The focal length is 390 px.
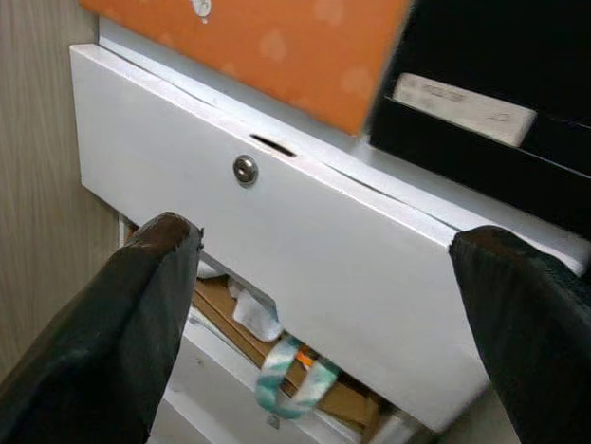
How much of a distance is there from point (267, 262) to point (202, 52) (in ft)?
0.54

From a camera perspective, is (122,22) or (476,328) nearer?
(476,328)

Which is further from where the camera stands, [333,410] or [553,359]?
[333,410]

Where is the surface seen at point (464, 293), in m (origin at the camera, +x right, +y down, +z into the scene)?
(0.042, 0.018, 0.095)

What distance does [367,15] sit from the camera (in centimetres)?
20.4

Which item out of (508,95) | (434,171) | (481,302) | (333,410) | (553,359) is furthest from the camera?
(333,410)

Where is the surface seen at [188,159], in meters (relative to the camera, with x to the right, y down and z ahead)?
(-0.087, -0.050, 0.308)

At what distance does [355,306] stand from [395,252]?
0.06 metres

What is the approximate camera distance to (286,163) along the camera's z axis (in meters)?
0.25

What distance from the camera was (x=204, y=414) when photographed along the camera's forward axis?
50.5cm

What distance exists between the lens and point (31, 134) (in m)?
0.36

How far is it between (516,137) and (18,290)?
514 millimetres

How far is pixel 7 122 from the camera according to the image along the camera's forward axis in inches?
13.38

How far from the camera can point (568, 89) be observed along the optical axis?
17.0 centimetres

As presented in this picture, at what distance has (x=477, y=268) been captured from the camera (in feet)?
0.29

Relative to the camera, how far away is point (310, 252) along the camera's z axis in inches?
10.90

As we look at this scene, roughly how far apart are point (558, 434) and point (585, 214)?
0.545 feet

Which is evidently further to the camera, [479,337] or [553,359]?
[479,337]

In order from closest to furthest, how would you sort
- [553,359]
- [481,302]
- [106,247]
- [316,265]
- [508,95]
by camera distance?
[553,359] < [481,302] < [508,95] < [316,265] < [106,247]

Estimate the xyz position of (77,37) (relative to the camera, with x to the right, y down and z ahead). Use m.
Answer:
(-0.199, -0.168, 0.344)

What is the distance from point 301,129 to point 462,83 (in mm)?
109

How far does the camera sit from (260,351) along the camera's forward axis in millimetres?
385

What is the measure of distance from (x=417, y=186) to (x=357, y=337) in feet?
0.40
